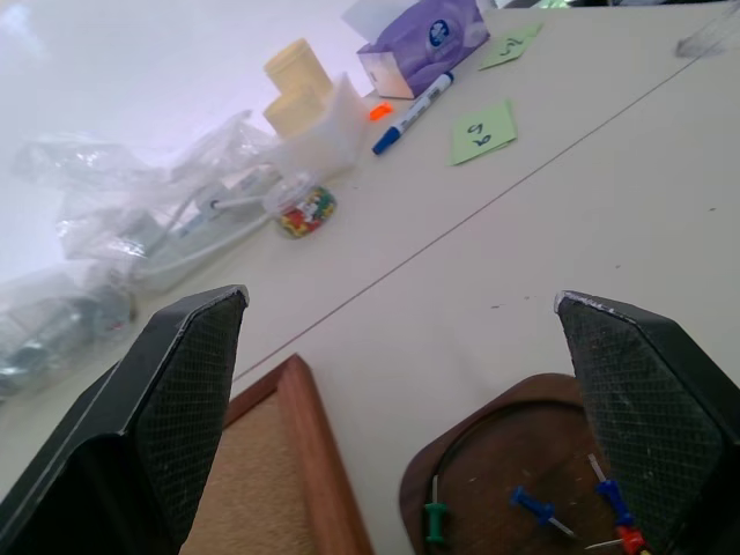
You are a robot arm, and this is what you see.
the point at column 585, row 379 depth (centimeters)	9
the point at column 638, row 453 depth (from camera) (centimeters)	7
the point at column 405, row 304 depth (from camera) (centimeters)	28
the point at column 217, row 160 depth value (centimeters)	48
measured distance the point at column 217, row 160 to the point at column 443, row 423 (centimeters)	39
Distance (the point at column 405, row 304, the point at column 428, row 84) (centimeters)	34
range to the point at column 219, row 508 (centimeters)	24
